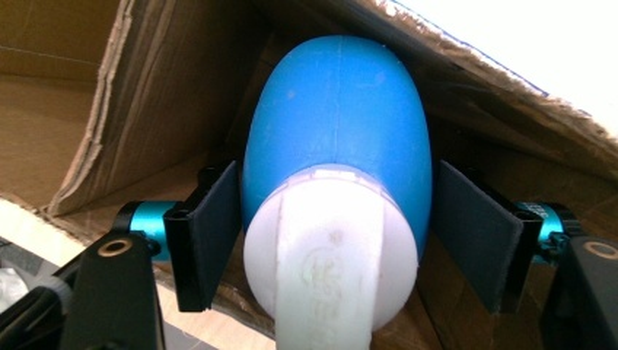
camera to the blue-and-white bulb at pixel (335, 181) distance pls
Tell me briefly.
Somewhere near 0.059 metres.
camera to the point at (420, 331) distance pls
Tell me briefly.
Somewhere near 0.135 metres.
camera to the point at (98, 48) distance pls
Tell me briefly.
Somewhere near 0.210 metres.
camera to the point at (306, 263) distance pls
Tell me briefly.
Somewhere near 0.054 metres.
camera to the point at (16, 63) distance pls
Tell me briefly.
Somewhere near 0.162 metres.
